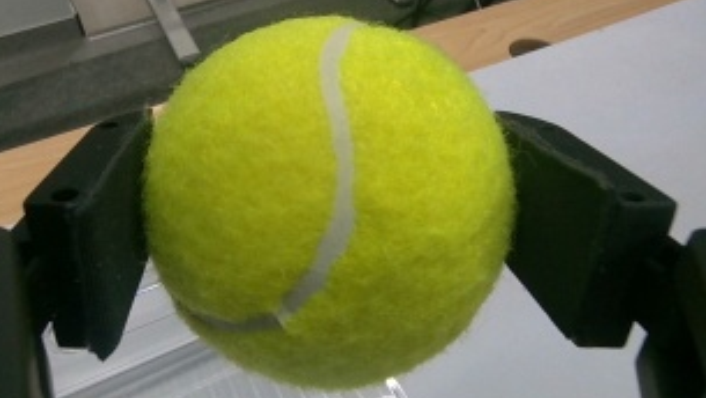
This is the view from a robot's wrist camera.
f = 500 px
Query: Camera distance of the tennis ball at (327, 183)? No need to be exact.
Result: 3 inches
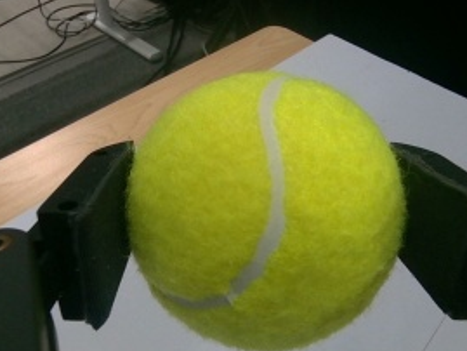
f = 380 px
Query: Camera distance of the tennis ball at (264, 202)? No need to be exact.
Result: 3 inches
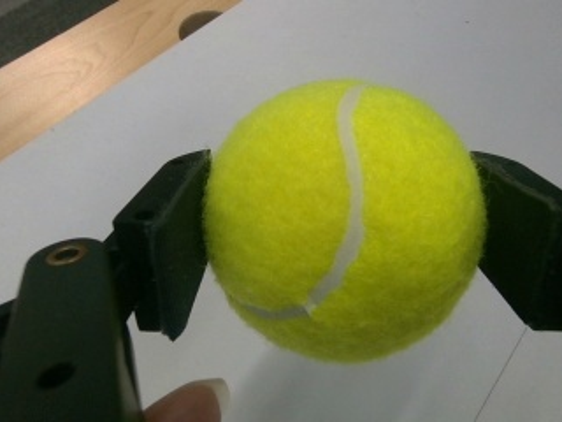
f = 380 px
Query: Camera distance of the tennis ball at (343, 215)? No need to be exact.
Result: 3 inches
